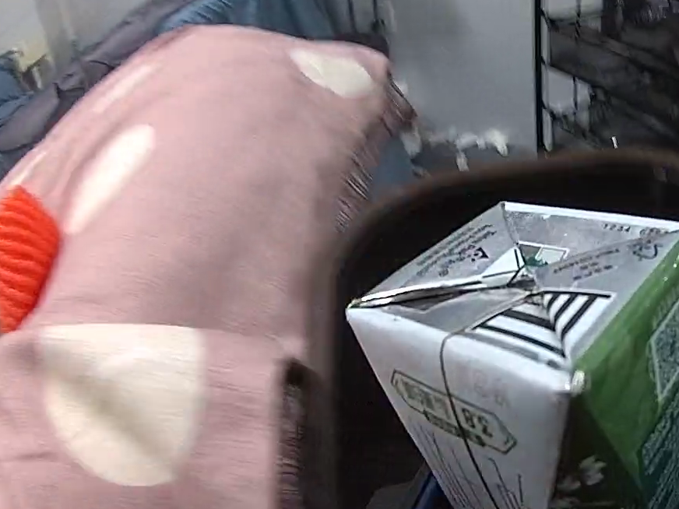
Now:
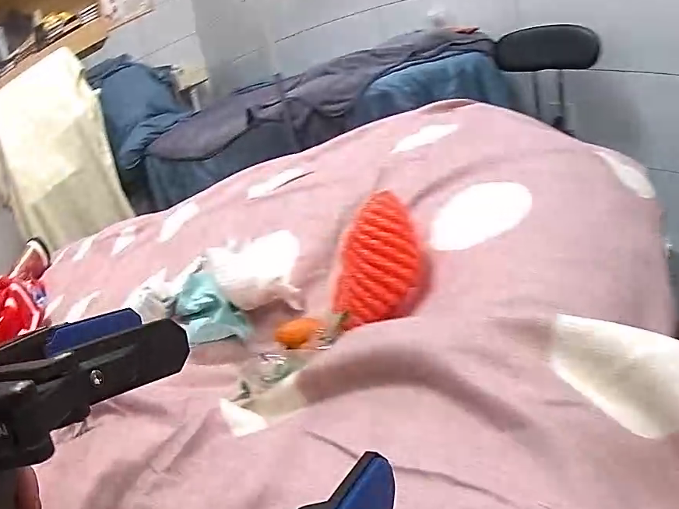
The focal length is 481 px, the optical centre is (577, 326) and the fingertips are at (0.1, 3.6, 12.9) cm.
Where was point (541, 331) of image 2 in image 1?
[31, 355]
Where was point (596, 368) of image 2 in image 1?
[79, 395]
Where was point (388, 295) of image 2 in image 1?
[26, 298]
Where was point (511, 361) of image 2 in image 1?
[3, 404]
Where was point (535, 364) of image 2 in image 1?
[25, 401]
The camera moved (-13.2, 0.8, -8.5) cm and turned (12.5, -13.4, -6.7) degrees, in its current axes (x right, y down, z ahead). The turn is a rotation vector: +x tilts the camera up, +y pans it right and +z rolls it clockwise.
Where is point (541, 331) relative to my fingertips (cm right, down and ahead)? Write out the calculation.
Match in image 1: (31, 355)
Lens distortion: too large to triangulate
Estimated depth ≈ 19.2 cm
Right of the camera = (x - centre x) * depth / focal length = (541 - 577) * 19.2 / 481 = -1.4 cm
Down from the camera = (y - centre y) * depth / focal length = (331 - 326) * 19.2 / 481 = 0.2 cm
From the fingertips = (right, down, depth) - fingertips = (-1.4, 0.2, 19.2) - (0.1, 3.6, 12.9) = (-1.5, -3.4, 6.3) cm
Between the fingers? no
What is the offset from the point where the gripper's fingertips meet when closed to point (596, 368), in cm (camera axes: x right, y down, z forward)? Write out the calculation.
Match in image 1: (79, 395)
Lens distortion: too large to triangulate
Estimated depth ≈ 19.2 cm
Right of the camera = (x - centre x) * depth / focal length = (596 - 577) * 19.2 / 481 = 0.8 cm
Down from the camera = (y - centre y) * depth / focal length = (368 - 326) * 19.2 / 481 = 1.7 cm
From the fingertips = (right, down, depth) - fingertips = (0.8, 1.7, 19.2) - (0.1, 3.6, 12.9) = (0.7, -1.9, 6.3) cm
Between the fingers? no
